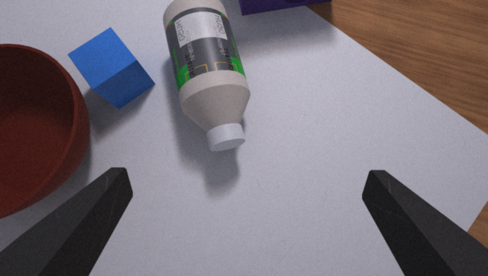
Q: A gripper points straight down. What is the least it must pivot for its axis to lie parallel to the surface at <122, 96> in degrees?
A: 0
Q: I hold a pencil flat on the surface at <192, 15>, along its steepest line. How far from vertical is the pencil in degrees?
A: 88
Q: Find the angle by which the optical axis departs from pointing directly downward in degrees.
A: 15
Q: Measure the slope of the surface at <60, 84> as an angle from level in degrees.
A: 61
